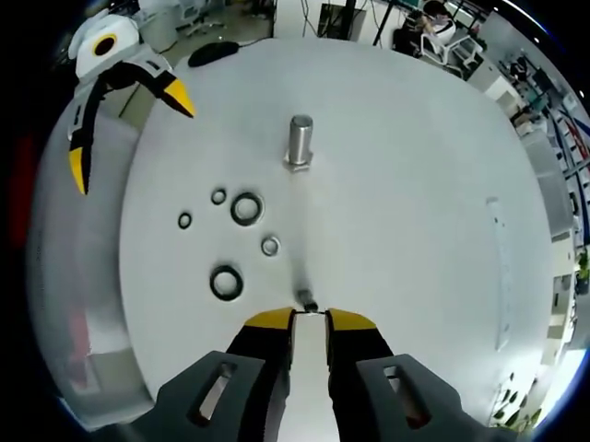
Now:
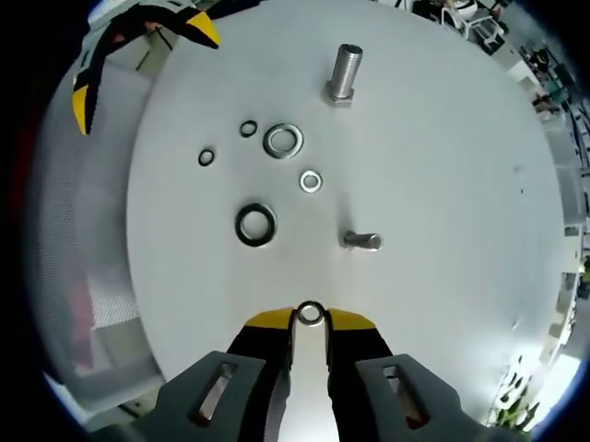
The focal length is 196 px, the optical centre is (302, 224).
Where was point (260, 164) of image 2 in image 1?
[229, 230]
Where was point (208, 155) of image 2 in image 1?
[186, 218]
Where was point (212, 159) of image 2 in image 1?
[189, 223]
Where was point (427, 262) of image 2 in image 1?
[384, 310]
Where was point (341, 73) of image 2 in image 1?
[296, 144]
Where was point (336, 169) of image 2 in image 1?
[293, 234]
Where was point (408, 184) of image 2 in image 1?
[363, 241]
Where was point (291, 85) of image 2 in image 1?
[257, 150]
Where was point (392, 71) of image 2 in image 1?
[356, 122]
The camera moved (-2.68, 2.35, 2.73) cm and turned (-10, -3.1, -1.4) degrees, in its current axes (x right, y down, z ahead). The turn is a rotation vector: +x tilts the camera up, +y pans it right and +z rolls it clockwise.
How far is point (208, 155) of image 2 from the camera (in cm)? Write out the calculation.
Match in image 1: (186, 218)
Lens distortion: too large to triangulate
Depth by eye ≈ 16.0 cm
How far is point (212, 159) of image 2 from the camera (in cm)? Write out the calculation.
Match in image 1: (189, 223)
Lens distortion: too large to triangulate
Depth by eye ≈ 16.0 cm
